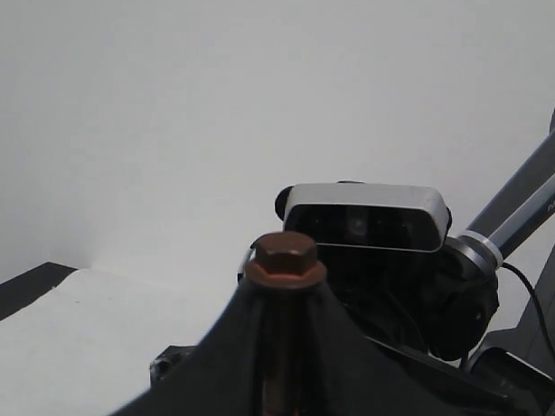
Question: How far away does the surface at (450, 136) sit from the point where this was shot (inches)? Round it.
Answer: 24in

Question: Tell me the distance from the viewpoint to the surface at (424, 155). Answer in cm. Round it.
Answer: 63cm

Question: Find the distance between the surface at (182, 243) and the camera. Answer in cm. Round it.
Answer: 76cm

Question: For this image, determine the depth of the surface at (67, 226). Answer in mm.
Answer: 800mm

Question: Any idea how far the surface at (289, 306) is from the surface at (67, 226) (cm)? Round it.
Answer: 79cm

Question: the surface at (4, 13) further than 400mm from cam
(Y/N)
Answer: Y

